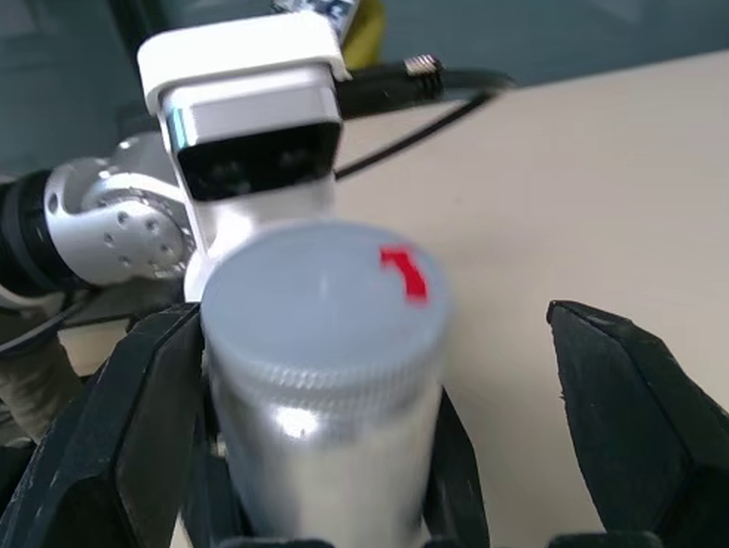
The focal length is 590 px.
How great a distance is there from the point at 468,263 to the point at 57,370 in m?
0.907

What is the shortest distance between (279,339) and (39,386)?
43.48 inches

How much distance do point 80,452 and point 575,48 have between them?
50.19 inches

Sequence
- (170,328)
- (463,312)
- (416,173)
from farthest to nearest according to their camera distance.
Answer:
(416,173), (463,312), (170,328)

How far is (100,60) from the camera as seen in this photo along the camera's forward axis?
3.706 ft

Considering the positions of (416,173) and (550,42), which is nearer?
(416,173)

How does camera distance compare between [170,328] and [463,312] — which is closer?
[170,328]

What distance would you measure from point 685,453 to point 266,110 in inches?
5.10

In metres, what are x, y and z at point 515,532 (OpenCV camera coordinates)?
(0.072, 0.123, 0.280)

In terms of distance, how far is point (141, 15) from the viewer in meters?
1.065

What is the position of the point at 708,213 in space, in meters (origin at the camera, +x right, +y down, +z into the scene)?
(0.270, -0.048, 0.475)

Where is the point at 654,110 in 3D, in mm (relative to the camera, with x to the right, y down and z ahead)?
(309, -175, 646)

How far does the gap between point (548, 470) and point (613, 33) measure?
43.67 inches

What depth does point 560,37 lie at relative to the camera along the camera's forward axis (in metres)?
1.156

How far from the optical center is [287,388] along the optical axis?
0.357 feet

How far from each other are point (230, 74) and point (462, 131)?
55.3cm

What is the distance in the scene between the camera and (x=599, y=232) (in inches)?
18.77

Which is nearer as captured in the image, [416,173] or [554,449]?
[554,449]

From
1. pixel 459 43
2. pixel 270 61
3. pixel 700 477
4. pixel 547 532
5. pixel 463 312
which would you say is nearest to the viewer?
pixel 700 477

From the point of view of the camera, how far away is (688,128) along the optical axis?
0.599 m

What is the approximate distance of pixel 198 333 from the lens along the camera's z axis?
0.391 ft

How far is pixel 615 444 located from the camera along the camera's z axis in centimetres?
9.6

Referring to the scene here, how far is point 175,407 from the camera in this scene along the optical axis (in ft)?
0.332
